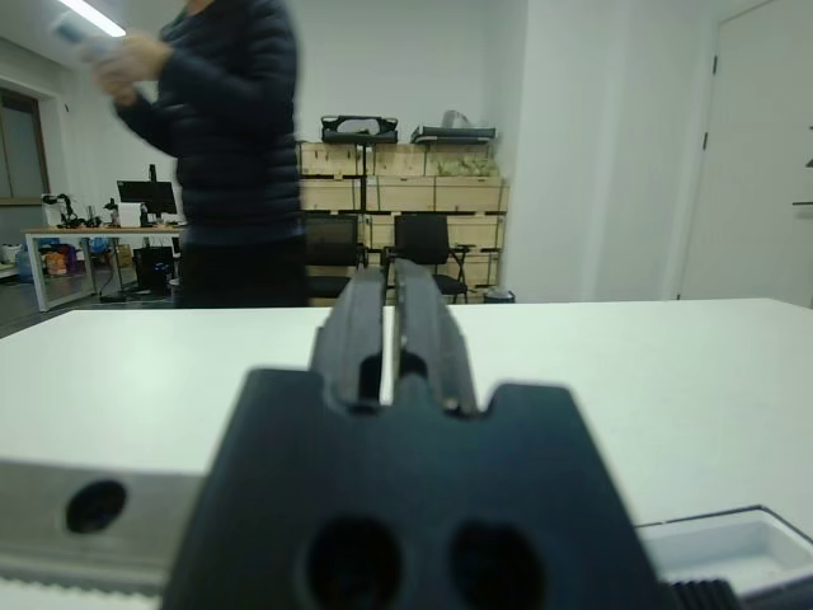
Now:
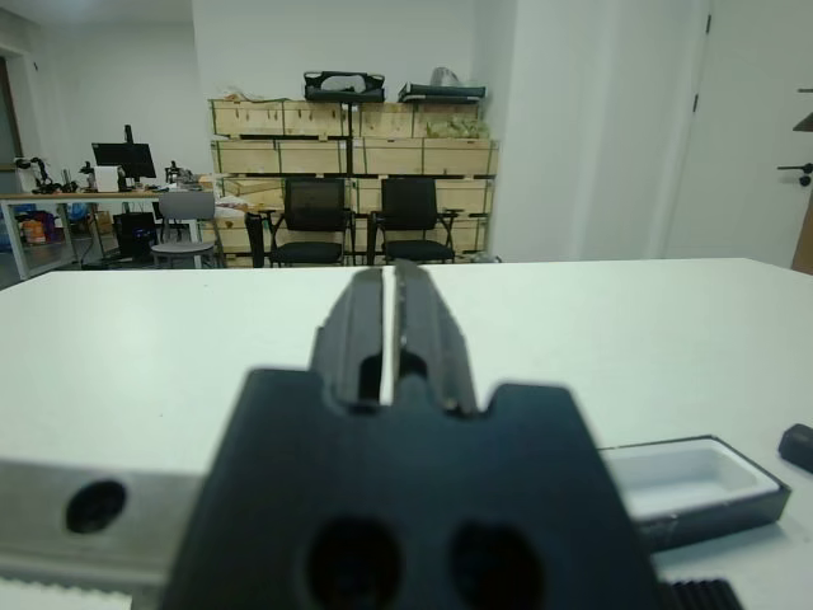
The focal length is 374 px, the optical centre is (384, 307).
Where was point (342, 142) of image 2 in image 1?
[356, 181]
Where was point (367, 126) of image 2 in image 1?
[381, 166]
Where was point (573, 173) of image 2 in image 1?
[584, 210]
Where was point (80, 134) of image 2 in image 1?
[106, 172]
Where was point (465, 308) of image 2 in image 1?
[485, 352]
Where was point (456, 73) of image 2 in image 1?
[467, 115]
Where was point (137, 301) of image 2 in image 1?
[155, 342]
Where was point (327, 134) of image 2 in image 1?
[342, 173]
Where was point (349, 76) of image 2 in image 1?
[364, 120]
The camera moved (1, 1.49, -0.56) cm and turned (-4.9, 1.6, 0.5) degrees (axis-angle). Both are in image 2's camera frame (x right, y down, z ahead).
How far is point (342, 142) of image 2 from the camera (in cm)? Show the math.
In image 1: (356, 181)
Lens distortion: small
Corrected for the turn = (356, 181) rotated by (4.9, -1.6, -0.5) degrees = (343, 144)
Parallax in y = 144 - 142 = 2 px, too small to triangulate
Depth by eye: about 260.1 cm
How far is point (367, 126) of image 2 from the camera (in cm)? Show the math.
In image 1: (381, 166)
Lens distortion: small
Corrected for the turn = (381, 166) rotated by (4.9, -1.6, -0.5) degrees = (369, 128)
Parallax in x = 369 - 367 = 2 px, too small to triangulate
Depth by eye: about 260.3 cm
